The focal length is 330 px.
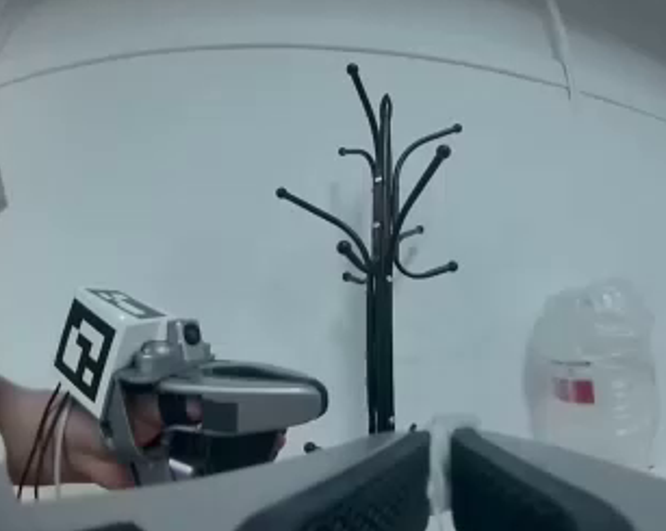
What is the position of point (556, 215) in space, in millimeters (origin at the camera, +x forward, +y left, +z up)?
(842, -676, 161)

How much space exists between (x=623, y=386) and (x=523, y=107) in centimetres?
95.6

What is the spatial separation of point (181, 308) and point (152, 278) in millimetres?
119

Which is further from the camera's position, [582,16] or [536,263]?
[582,16]

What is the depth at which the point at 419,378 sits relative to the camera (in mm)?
768

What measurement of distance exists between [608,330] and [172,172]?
1.190m

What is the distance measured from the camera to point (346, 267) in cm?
84.3

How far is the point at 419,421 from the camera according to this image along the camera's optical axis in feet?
2.437

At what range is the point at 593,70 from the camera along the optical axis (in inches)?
38.70

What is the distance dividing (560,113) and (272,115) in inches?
39.37

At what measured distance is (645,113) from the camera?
0.925 meters

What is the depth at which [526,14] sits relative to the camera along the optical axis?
3.488 ft

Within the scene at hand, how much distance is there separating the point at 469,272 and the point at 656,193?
0.905m

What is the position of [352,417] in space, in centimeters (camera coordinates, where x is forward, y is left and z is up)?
(75.8, -3.4, -36.6)

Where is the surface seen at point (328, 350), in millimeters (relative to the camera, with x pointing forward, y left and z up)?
(800, 15, -205)

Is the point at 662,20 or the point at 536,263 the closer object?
the point at 536,263

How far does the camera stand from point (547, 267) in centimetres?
80.7

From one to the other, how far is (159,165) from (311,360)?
707 millimetres

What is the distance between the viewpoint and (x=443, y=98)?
0.958m

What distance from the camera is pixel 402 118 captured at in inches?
37.19

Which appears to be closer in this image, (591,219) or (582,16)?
(591,219)
